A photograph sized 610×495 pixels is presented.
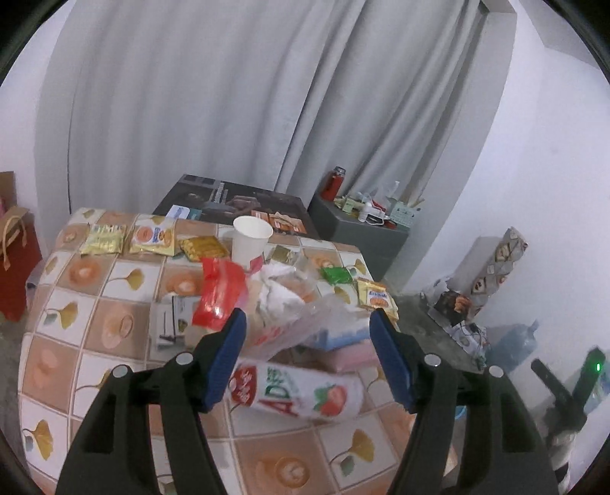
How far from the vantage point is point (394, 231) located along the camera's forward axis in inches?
49.14

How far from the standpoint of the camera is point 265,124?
0.923 m

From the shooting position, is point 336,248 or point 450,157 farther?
point 450,157

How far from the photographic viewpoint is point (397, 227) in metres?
1.287

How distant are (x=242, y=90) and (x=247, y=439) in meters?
1.135

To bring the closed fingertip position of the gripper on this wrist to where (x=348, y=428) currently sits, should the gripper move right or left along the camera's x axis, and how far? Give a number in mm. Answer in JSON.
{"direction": "right", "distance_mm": 59}

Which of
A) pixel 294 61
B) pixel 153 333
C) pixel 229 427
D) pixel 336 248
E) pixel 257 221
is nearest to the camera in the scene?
pixel 229 427

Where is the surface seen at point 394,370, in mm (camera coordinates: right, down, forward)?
(35, 45, 78)

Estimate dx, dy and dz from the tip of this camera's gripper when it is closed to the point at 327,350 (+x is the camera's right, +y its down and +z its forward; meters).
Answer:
(0.028, 0.081, 0.135)

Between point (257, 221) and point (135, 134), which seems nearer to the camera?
point (257, 221)

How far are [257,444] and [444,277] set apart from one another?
1.832 m

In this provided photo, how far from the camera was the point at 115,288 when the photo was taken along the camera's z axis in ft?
0.913

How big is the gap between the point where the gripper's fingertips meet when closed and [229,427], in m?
0.194

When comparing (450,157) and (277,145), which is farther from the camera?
(450,157)

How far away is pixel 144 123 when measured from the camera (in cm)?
73.2

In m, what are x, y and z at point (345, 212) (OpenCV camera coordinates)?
(0.215, -0.219, 1.188)

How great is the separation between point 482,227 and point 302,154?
144.9 centimetres

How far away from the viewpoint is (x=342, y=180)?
1209 mm

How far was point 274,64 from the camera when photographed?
0.768 meters

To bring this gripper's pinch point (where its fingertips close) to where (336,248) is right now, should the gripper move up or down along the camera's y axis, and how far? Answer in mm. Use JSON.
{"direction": "up", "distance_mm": 51}

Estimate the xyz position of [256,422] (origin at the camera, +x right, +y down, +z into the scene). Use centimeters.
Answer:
(-5.6, 19.6, 21.7)

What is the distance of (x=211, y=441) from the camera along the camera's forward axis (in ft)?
0.580

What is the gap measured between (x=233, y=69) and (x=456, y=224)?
1.513m

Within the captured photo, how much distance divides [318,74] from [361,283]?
0.893m

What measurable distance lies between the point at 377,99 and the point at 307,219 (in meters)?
0.832

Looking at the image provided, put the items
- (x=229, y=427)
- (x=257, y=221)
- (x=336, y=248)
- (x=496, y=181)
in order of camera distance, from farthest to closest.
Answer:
(x=496, y=181), (x=336, y=248), (x=257, y=221), (x=229, y=427)

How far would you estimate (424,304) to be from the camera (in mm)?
1498
